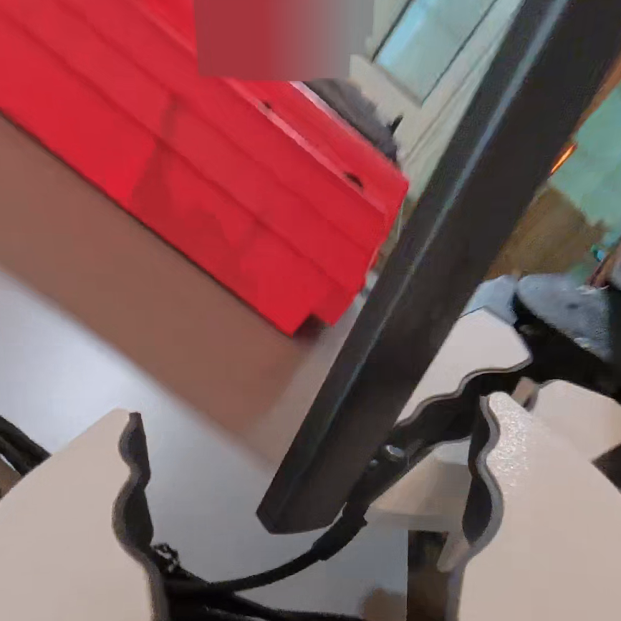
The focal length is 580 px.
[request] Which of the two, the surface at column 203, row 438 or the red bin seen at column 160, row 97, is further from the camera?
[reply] red bin seen at column 160, row 97
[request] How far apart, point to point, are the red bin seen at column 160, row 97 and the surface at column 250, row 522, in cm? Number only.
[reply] 25.0
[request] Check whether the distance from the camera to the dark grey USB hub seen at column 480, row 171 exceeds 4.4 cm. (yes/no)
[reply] Yes.
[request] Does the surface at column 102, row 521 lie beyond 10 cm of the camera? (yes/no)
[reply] No.
